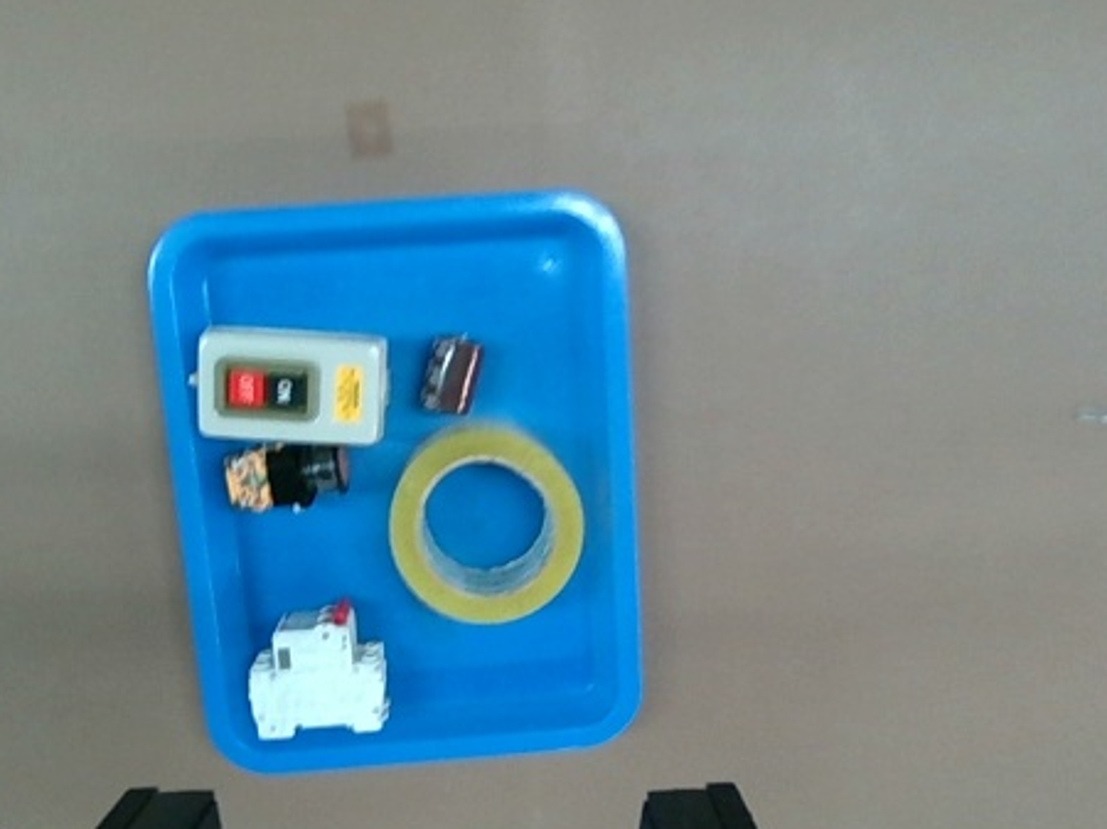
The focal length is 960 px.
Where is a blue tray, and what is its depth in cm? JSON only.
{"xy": [520, 271], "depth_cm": 55.6}
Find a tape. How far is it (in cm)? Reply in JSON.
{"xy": [503, 591], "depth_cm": 55.4}
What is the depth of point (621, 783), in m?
0.626
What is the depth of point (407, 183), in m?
0.544
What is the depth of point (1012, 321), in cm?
57.8
